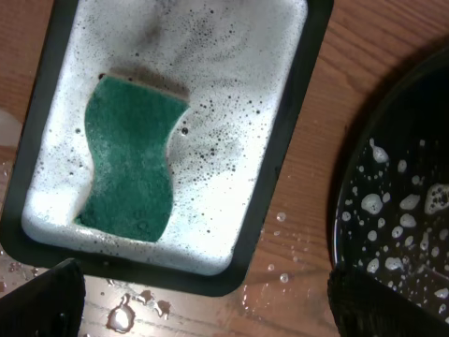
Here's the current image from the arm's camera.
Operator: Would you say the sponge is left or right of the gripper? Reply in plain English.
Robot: Easy: left.
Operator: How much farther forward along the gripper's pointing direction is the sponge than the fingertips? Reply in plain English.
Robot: 13.2 cm more.
